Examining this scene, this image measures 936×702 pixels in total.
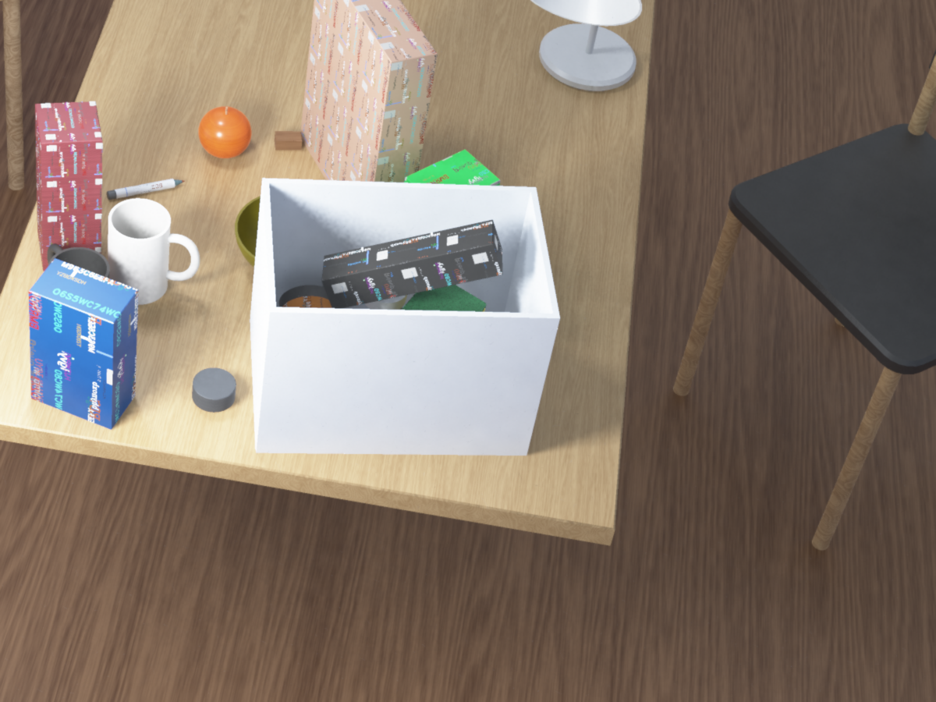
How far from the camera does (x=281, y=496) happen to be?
10.862ft

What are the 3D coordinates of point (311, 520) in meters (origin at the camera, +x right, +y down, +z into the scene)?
(-0.249, 0.270, 3.285)

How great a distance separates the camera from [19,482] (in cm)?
325.8

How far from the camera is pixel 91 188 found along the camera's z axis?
230.7cm

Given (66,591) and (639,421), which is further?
(639,421)

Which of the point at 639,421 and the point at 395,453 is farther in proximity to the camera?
the point at 639,421

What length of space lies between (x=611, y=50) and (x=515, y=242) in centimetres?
56.6

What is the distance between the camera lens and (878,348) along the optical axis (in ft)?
10.09

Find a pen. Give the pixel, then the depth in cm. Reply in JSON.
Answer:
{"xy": [143, 189], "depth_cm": 248.8}

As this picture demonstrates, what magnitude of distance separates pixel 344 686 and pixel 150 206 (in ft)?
3.30

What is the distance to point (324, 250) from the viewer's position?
7.537ft

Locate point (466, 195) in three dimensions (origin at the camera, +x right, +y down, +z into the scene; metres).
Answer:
(-0.002, -0.170, 2.258)

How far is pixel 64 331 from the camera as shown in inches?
84.72

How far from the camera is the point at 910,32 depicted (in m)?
4.42

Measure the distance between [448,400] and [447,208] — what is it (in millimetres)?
218

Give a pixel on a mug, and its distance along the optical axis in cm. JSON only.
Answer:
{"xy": [144, 248], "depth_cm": 230.5}

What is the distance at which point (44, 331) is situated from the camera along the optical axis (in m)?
2.16

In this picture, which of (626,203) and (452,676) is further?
(452,676)

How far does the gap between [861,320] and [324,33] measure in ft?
3.48
